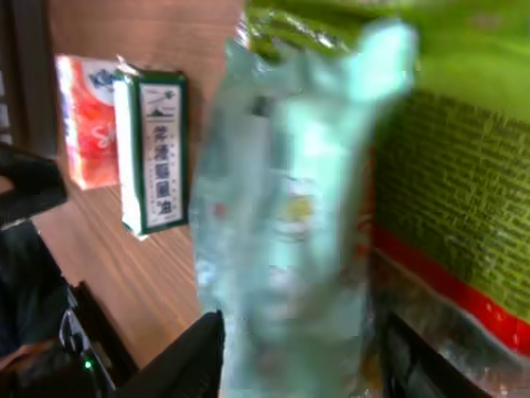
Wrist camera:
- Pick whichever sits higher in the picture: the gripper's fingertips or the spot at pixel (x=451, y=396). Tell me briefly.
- The gripper's fingertips are higher in the picture.
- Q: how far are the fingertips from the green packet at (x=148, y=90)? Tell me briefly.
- About 15.7 cm.
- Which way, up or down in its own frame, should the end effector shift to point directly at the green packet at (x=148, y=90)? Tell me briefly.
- Go up.
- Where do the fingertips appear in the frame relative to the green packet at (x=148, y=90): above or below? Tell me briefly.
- The fingertips appear below the green packet at (x=148, y=90) in the frame.
